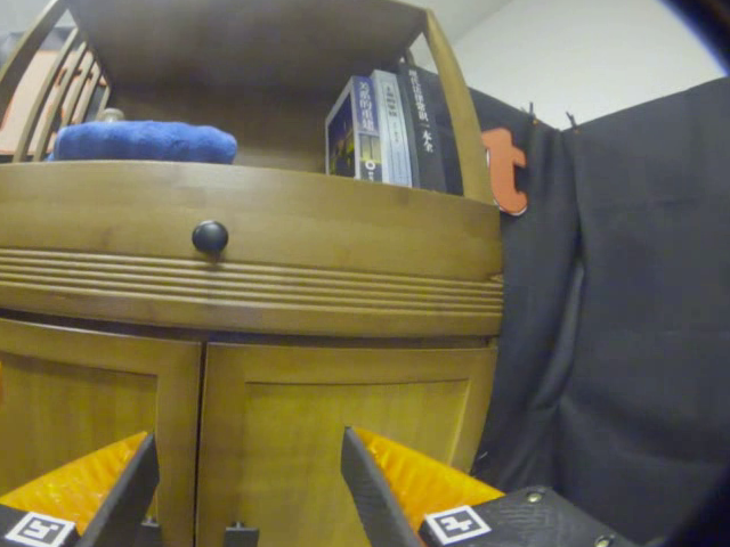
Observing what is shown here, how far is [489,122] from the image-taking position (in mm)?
933

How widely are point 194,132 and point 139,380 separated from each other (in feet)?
0.787

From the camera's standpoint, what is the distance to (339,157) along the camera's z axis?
1.734 feet

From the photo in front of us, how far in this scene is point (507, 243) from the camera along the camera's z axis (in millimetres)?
879

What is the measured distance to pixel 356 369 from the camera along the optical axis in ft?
0.851

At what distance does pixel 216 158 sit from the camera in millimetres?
282

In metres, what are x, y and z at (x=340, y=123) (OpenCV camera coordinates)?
(-0.024, -0.268, 0.538)

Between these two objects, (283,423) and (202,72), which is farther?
(202,72)

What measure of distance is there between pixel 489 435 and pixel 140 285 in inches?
35.08

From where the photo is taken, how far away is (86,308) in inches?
7.25

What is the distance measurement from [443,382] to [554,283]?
0.806 m

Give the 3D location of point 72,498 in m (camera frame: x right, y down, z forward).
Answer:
(-0.078, 0.078, 0.061)

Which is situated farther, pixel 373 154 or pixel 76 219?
pixel 373 154

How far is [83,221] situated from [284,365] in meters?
0.184

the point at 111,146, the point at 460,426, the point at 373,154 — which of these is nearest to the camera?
the point at 111,146

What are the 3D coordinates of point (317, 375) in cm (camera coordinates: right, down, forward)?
(-3.1, 8.1, 24.8)

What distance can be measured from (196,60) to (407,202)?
55.8 centimetres

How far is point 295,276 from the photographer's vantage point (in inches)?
9.81

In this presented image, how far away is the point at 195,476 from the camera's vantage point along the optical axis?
205 millimetres

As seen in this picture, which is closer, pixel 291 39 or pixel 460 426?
pixel 460 426

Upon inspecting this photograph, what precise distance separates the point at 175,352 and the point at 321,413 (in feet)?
0.380

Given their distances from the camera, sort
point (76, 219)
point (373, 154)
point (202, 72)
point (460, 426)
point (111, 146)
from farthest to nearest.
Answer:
point (202, 72) > point (373, 154) > point (460, 426) > point (111, 146) > point (76, 219)

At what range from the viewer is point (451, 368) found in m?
0.293
